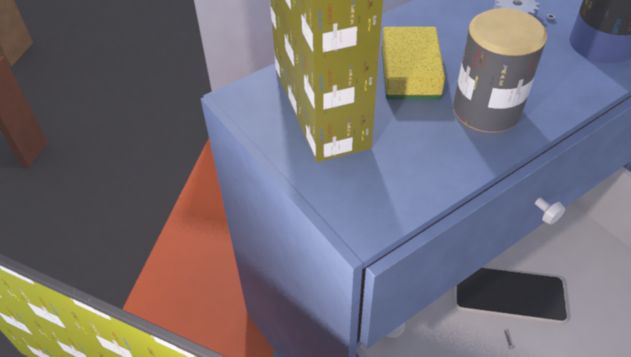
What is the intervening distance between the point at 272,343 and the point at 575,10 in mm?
679

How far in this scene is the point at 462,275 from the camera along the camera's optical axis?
69.9 centimetres

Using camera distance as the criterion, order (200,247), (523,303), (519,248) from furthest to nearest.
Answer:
1. (200,247)
2. (519,248)
3. (523,303)

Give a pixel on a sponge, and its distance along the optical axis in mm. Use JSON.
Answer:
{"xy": [412, 63], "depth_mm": 673}

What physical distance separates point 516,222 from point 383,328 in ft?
0.656

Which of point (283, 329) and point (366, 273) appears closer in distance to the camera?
point (366, 273)

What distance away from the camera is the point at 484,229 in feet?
2.117

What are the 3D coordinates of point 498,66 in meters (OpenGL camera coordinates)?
(0.175, 0.107, -0.575)

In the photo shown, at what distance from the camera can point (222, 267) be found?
3.715ft

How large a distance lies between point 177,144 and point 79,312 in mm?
1904

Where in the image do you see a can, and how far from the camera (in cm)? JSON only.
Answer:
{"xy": [498, 68], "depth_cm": 57.7}

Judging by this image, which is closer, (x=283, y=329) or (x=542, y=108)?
(x=542, y=108)

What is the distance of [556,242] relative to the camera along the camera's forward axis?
942 mm

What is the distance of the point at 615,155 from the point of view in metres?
0.771

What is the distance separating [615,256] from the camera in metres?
0.923

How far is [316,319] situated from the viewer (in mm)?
712

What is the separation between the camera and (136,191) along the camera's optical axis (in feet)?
7.471

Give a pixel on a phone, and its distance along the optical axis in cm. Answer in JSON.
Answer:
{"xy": [513, 295], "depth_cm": 87.3}

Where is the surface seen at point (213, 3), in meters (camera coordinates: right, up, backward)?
(-0.198, 0.342, -1.173)

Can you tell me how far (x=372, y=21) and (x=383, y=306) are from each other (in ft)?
0.921
